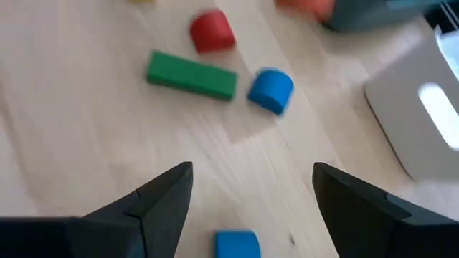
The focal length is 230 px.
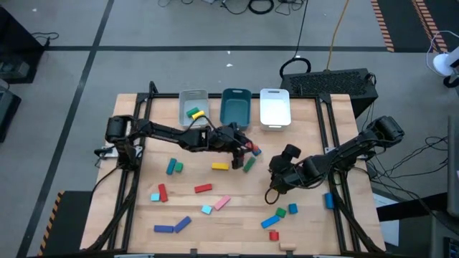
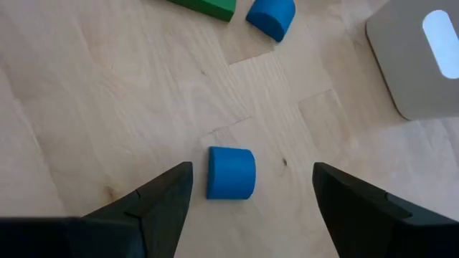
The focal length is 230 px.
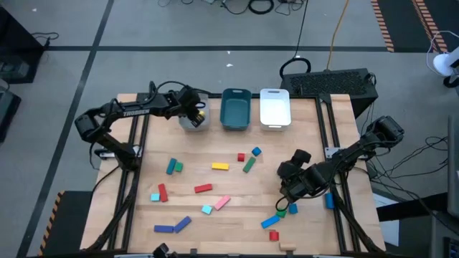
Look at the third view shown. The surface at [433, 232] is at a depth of 4.9 centimeters.
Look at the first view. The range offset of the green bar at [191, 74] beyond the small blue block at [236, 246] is 3.3 centimeters.
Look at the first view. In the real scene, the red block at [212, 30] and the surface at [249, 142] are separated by 10.2 centimeters, point to point.
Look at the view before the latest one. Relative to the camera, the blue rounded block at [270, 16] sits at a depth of 18.6 centimeters.
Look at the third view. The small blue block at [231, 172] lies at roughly 15.3 centimeters from the camera.
